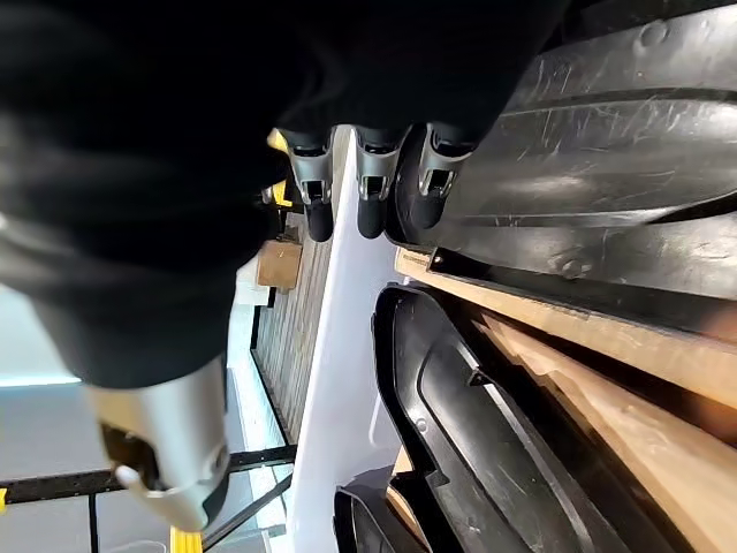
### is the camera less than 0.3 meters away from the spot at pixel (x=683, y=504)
yep

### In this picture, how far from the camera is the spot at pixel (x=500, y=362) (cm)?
24.6

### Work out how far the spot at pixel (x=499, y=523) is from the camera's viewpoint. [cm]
25.3

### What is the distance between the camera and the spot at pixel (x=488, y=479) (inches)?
10.3

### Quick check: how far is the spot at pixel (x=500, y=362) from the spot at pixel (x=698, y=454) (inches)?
4.1

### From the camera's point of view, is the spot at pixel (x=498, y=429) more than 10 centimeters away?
yep

